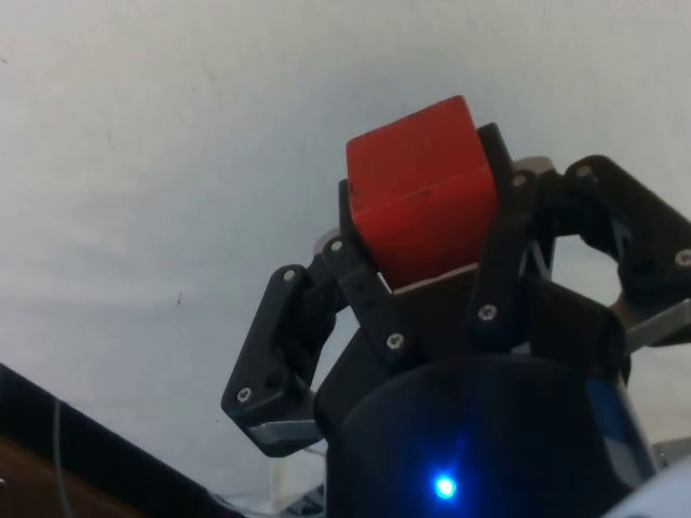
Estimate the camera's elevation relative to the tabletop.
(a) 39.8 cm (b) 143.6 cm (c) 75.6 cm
a
